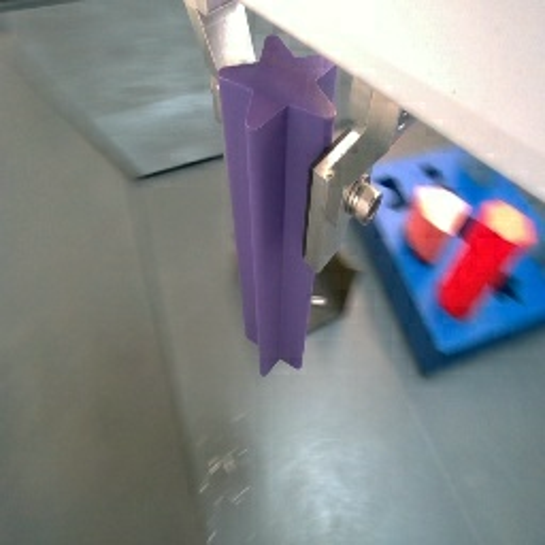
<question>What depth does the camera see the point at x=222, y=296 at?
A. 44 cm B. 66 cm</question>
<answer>A.</answer>
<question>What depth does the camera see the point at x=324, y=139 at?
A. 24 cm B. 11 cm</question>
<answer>B.</answer>
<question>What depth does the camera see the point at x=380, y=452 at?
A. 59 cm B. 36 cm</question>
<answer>B.</answer>
